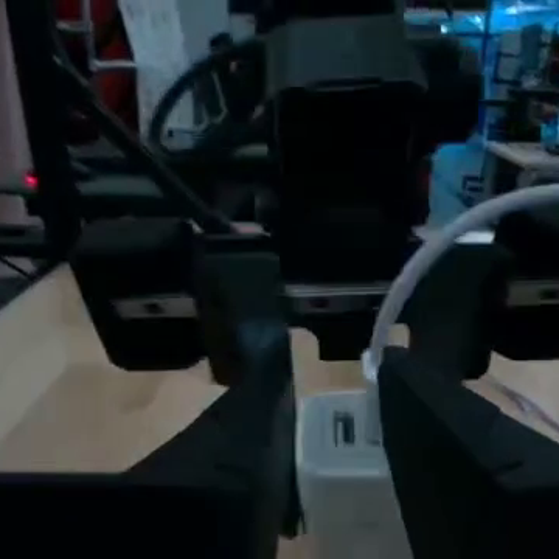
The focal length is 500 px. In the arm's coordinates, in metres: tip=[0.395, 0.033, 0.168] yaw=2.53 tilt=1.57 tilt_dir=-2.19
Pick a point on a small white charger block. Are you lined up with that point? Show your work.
Small white charger block: pixel (357, 530)
Where the gripper would land if it went straight down: (328, 441)
Error right in the picture ≈ 0.007 m
Error up in the picture ≈ -0.008 m
Picture right, in the arm's axes = (cos(yaw), sin(yaw)) = (cos(2.53), sin(2.53)) = (-0.819, 0.574)
Picture up, in the arm's axes = (-sin(yaw), cos(yaw)) = (-0.574, -0.819)
Move = error right × picture right + error up × picture up = 0.007 × (-0.819, 0.574) + (-0.008) × (-0.574, -0.819) = (-0.001, 0.011) m
Target = tip + move = (0.395, 0.033) + (-0.001, 0.011) = (0.394, 0.044) m
Distance to move = √((-0.001)² + 0.011²) = 0.011 m
Lined up (within 0.02 m)? 0.011 < 0.02, so yes
